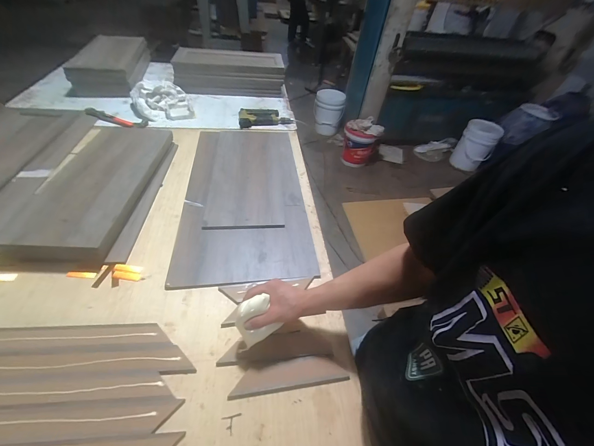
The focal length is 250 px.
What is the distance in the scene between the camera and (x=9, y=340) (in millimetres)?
487

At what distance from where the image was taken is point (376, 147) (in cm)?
274.0

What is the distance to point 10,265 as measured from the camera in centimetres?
59.5

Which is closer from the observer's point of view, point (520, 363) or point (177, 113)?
point (520, 363)

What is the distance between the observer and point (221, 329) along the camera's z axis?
53.9cm

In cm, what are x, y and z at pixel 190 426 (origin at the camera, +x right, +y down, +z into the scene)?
(-18.1, 34.5, 42.8)

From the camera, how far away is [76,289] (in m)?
0.58

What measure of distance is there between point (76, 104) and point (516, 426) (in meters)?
1.69

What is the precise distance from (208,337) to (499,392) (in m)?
0.48

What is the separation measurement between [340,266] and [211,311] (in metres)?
1.34

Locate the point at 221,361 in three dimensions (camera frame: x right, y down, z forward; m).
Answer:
(-0.146, 0.269, 0.492)

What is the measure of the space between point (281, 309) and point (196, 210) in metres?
0.45

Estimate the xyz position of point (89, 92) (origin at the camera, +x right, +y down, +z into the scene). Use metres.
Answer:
(-1.041, -0.651, 1.265)

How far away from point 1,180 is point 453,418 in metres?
1.24

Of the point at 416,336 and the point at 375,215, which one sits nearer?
the point at 416,336

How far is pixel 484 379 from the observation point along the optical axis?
0.22m

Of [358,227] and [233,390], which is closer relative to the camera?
[233,390]

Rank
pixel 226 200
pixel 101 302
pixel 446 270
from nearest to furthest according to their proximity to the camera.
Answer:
pixel 446 270
pixel 101 302
pixel 226 200

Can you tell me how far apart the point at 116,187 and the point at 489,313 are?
887 mm

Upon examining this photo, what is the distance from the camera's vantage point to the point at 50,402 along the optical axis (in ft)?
1.41

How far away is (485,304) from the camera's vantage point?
232 mm

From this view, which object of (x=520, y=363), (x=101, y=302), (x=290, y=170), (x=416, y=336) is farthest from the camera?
(x=290, y=170)

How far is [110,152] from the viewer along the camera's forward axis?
83.5cm
